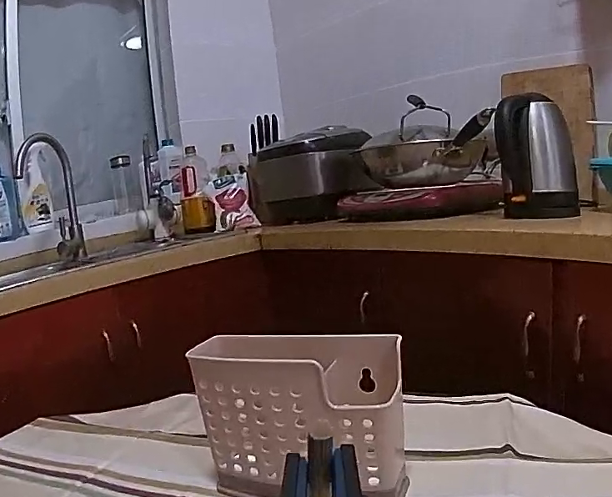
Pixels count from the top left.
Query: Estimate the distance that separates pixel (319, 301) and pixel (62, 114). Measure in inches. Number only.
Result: 45.9
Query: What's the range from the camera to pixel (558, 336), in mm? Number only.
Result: 674
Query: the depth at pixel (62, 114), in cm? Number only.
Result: 159.2
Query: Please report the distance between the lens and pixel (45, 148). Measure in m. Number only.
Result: 1.453
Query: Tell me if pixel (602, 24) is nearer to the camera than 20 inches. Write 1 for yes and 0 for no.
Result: 0
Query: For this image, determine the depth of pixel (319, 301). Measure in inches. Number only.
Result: 43.0
